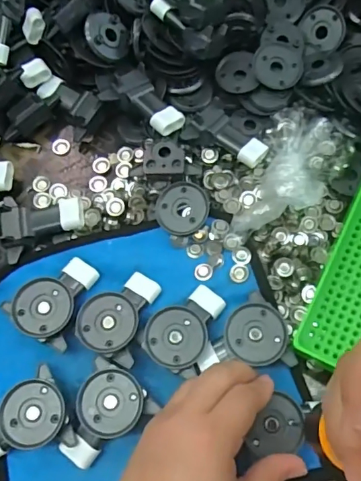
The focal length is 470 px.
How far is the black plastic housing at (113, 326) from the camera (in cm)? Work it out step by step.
Edges: (135, 272), (98, 369)
True size ≈ 7.6 cm
Size in the image = √((135 − 98)² + (369 − 272)²) = 104 px
Distance = focal length × true size / size in the image = 470 × 7.6 / 104 = 34.3 cm
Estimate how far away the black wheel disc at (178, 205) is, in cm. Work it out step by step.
Edges: (154, 209), (209, 209)
True size ≈ 4.4 cm
Size in the image = 209 − 154 = 55 px
Distance = focal length × true size / size in the image = 470 × 4.4 / 55 = 37.6 cm
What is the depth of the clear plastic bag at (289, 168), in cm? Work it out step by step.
Edges: (292, 108), (235, 247)
True size ≈ 12.0 cm
Size in the image = √((292 − 235)² + (247 − 108)²) = 150 px
Distance = focal length × true size / size in the image = 470 × 12.0 / 150 = 37.6 cm
